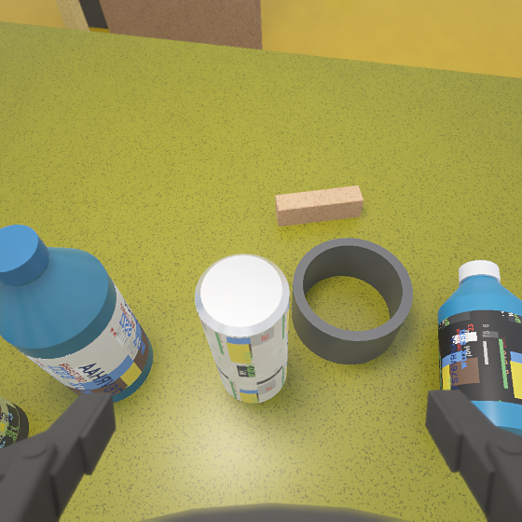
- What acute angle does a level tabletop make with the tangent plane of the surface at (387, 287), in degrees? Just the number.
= 90
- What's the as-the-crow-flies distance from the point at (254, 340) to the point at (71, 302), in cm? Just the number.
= 10.6
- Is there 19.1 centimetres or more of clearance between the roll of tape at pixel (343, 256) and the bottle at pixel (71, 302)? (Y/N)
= N
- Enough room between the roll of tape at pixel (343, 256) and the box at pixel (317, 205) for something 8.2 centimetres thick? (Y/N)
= N
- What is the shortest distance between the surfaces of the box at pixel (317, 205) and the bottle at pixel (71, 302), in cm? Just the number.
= 16.1
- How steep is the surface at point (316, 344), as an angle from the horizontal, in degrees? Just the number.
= 90
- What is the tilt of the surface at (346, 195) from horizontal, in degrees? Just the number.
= 0
